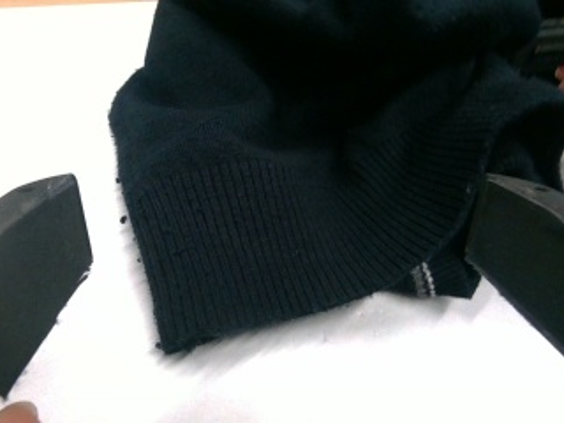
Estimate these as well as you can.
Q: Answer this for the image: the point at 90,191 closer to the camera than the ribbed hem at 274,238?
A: no
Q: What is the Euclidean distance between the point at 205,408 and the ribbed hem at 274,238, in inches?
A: roughly 2.6 in
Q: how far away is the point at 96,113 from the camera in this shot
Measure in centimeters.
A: roughly 23.4 cm
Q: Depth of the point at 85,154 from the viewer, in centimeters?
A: roughly 20.3 cm
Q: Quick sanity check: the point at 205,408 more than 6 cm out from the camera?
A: yes
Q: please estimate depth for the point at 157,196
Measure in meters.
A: roughly 0.155 m
